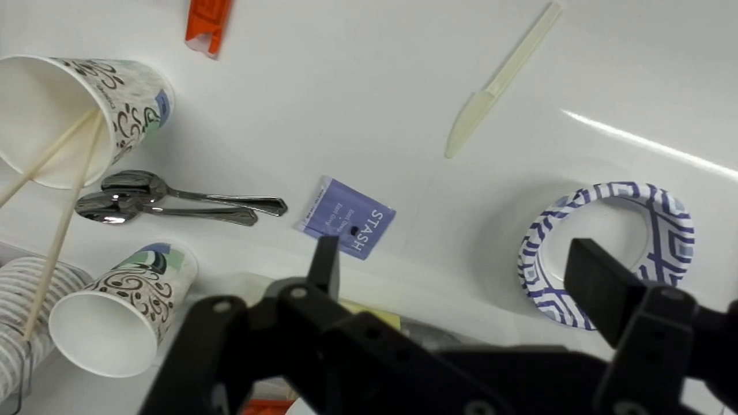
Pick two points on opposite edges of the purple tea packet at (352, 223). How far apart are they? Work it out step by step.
Physical span ≈ 8.0 cm
Opposite edges: (309, 201), (381, 238)
Span in pixels = √((381 - 309)² + (238 - 201)²) = 81 px
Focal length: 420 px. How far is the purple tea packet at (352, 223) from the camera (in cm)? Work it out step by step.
Distance from the camera = focal length · physical span / span in pixels = 420 · 8.0 / 81 = 41.5 cm
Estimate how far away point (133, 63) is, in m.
0.357
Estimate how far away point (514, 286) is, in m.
0.446
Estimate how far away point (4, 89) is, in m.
0.289
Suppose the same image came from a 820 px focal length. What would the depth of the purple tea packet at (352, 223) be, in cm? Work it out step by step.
Distance from the camera = focal length · physical span / span in pixels = 820 · 8.0 / 81 = 81.0 cm
